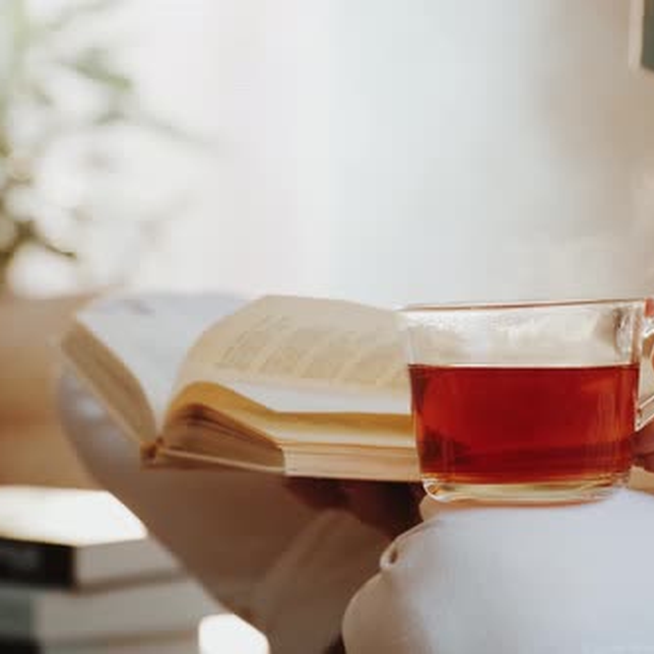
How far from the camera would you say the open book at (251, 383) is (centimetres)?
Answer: 94.3 cm, roughly.
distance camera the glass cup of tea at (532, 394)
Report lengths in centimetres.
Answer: The depth is 81.8 cm.
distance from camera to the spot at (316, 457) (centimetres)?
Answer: Around 87.9 cm.
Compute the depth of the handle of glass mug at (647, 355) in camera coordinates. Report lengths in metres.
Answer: The handle of glass mug at (647, 355) sits about 0.896 m away.
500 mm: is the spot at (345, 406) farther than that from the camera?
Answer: yes
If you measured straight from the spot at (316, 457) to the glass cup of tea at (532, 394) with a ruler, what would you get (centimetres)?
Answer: Close to 11.4 cm.
